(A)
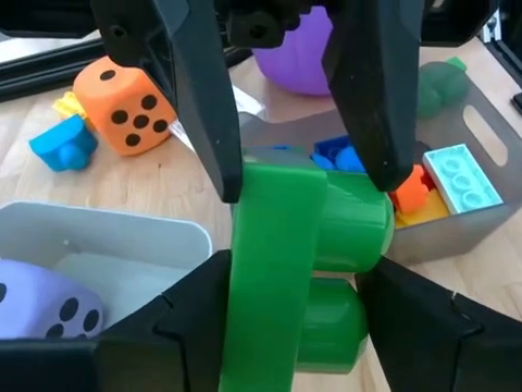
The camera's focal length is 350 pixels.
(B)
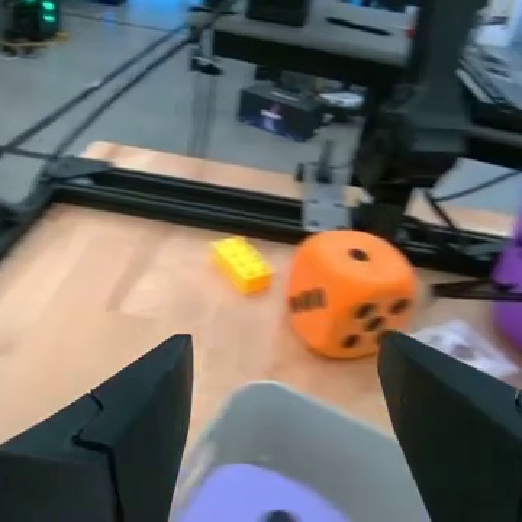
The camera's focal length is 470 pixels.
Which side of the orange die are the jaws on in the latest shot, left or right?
left
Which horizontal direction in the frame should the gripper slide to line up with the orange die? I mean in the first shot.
left
